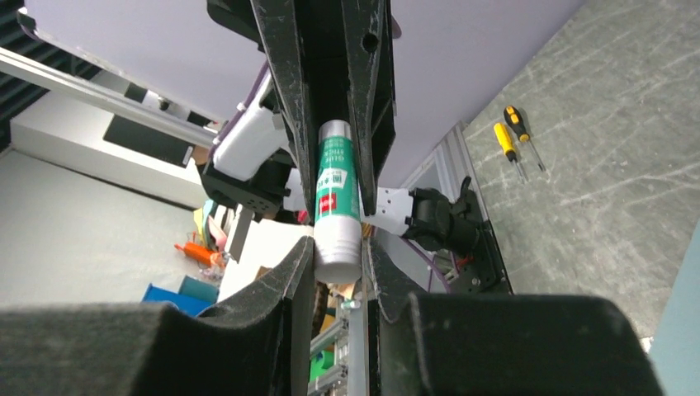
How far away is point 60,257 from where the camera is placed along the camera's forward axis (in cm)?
288.9

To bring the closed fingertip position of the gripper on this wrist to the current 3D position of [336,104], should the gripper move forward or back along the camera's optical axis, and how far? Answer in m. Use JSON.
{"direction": "forward", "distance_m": 0.035}

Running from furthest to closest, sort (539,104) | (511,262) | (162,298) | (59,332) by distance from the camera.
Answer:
(162,298) → (539,104) → (511,262) → (59,332)

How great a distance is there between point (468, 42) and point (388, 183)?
1.327 feet

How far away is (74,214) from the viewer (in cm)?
311.2

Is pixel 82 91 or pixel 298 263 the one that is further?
pixel 82 91

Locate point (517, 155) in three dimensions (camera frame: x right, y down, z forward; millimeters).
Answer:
(276, -70, 610)

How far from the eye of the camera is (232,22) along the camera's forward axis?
274 mm

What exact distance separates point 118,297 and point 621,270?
11.326 feet

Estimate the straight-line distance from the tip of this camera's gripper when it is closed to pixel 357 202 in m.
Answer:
0.019

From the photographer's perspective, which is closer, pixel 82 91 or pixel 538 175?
pixel 538 175

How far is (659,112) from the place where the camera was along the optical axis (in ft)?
1.394

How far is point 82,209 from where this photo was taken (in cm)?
316.3

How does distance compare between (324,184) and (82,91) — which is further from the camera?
(82,91)

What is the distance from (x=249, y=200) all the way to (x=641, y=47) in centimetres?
58.0

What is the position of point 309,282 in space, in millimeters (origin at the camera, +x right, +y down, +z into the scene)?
(-12, 22, 91)

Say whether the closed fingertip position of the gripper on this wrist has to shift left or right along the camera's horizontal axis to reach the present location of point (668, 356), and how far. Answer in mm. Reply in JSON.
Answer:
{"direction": "right", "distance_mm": 303}

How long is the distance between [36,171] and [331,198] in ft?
13.640

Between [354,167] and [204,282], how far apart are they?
331.0cm

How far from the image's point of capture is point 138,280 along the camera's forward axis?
3045 millimetres

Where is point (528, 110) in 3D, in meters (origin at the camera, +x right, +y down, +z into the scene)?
(0.303, -0.152, 0.628)

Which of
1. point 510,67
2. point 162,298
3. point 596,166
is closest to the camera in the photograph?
point 596,166

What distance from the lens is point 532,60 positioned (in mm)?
665

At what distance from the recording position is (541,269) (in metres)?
0.493

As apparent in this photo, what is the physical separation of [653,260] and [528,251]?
0.527 ft

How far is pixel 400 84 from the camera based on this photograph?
0.741m

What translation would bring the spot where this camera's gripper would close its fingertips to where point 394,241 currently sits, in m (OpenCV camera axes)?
(0.098, 0.091, 0.728)
